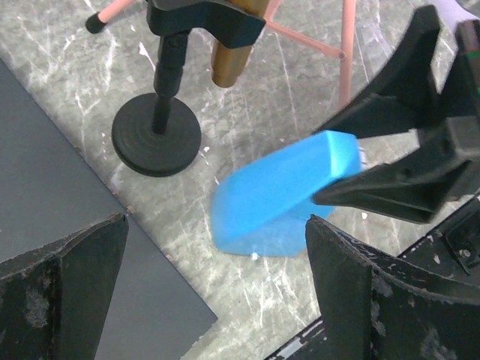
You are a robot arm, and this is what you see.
If a bug swapped left and right in a detector, which object would it wrongly call the left one, the dark slab at pixel column 9, row 191 or the stand leg at pixel column 157, row 134?
A) the dark slab B) the stand leg
B) the stand leg
Should the gripper head right in the camera's view if it wants to get sideways closer to the stand leg at pixel column 157, row 134?
A) yes B) no
B) no
Starting a slow upward pan at the bottom of the picture, which would a viewer see before the other: the dark slab at pixel column 9, row 191 or the stand leg at pixel column 157, row 134?
A) the dark slab B) the stand leg
A) the dark slab
